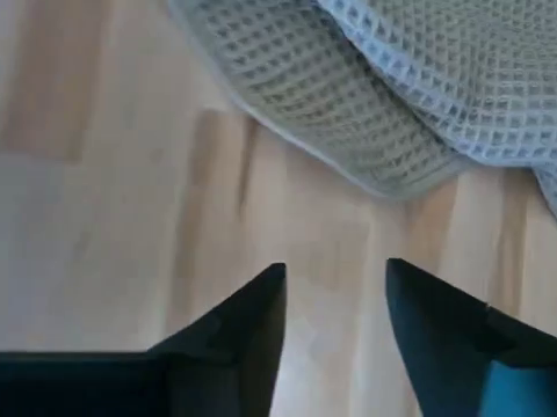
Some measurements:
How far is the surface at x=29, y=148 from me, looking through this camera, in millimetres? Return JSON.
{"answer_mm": 162}

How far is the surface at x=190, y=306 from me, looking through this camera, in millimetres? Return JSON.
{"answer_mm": 169}

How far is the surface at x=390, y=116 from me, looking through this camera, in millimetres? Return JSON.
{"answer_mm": 190}

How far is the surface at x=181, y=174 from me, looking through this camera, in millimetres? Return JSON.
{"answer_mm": 172}

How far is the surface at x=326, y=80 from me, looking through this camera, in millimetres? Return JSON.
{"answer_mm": 183}

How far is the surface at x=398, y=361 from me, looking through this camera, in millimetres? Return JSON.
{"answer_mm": 184}

